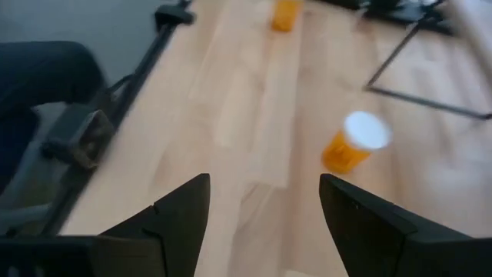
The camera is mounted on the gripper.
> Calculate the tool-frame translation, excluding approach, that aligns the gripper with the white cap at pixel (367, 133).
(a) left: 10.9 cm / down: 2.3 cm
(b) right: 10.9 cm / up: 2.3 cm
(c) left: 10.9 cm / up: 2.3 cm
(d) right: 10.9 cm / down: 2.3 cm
(d)
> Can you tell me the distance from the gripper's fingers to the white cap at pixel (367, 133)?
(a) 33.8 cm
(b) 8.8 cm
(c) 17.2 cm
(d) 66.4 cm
(c)
